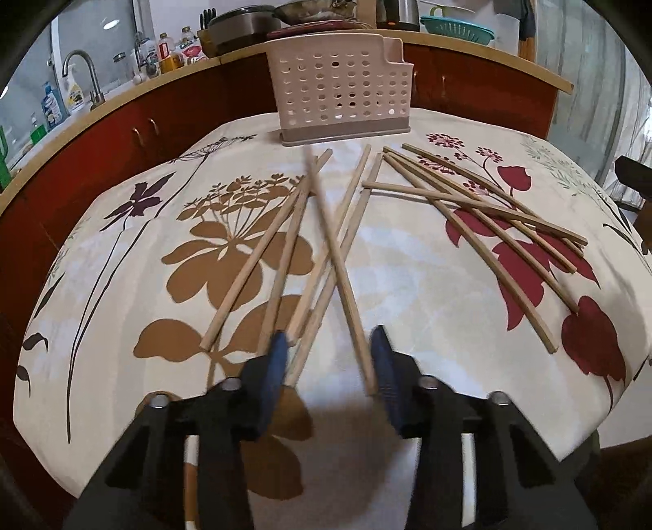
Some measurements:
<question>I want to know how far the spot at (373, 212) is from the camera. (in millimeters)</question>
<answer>roughly 193 mm</answer>
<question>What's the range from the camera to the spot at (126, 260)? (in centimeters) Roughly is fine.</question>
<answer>roughly 19 cm</answer>
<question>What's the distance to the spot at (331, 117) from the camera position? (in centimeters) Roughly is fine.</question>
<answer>roughly 27 cm</answer>
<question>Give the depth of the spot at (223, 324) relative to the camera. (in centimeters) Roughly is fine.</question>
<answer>roughly 14 cm</answer>
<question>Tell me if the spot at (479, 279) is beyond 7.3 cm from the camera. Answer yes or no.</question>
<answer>yes</answer>
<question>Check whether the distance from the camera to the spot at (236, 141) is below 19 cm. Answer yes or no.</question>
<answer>no</answer>
